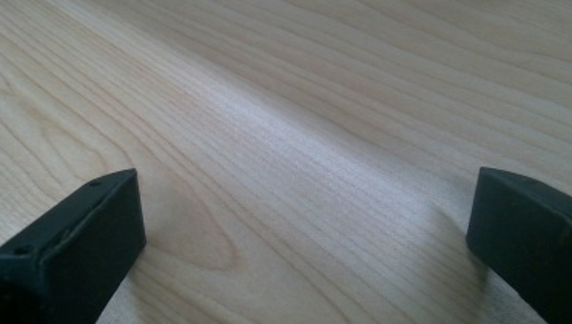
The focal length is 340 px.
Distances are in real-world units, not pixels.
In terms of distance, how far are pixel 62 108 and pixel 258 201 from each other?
0.319 ft

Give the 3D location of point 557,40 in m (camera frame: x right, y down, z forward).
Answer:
(0.138, -0.062, 0.175)

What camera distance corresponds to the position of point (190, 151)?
5.31 inches

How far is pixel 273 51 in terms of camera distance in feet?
0.533

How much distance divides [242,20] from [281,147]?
7.8 centimetres

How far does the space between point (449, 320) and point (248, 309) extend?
2.54 inches

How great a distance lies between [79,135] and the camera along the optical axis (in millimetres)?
137

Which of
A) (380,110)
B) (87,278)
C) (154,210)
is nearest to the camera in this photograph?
(87,278)

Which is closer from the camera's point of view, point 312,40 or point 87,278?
point 87,278

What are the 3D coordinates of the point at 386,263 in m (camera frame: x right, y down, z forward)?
(0.034, 0.035, 0.118)

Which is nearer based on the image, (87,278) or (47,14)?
(87,278)

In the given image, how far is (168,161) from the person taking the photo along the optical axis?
5.22 inches

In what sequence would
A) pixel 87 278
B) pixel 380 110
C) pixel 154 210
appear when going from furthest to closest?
pixel 380 110
pixel 154 210
pixel 87 278

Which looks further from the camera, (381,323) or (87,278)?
(381,323)

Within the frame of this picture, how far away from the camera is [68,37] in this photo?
0.532 feet

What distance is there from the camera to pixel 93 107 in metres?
0.143

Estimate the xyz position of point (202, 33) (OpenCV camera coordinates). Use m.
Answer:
(-0.042, -0.065, 0.166)

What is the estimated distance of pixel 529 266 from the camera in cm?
7.6

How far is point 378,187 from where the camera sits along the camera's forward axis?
0.430ft

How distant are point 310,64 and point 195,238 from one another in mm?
96

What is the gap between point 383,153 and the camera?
0.138m

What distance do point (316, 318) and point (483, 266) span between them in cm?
5.2

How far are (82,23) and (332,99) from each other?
5.28 inches
